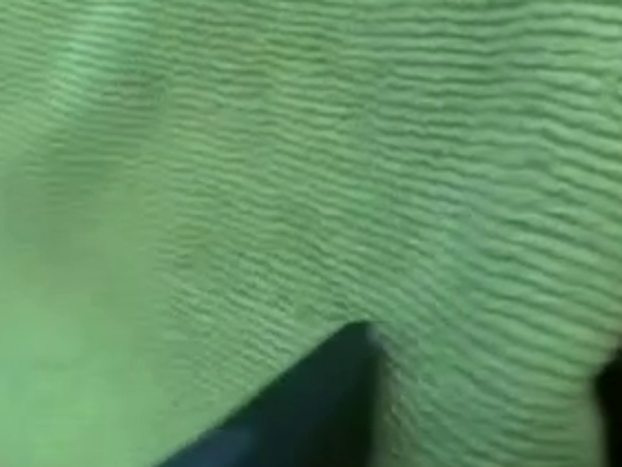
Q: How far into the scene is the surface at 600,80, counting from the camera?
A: The camera is 8.0 cm from the surface at 600,80.
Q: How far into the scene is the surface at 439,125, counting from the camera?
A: The camera is 10.0 cm from the surface at 439,125.
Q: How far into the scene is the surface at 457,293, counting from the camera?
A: The camera is 9.4 cm from the surface at 457,293.
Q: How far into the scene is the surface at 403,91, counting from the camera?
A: The camera is 10.4 cm from the surface at 403,91.
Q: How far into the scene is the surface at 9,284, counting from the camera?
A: The camera is 17.9 cm from the surface at 9,284.
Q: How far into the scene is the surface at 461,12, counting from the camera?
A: The camera is 9.6 cm from the surface at 461,12.
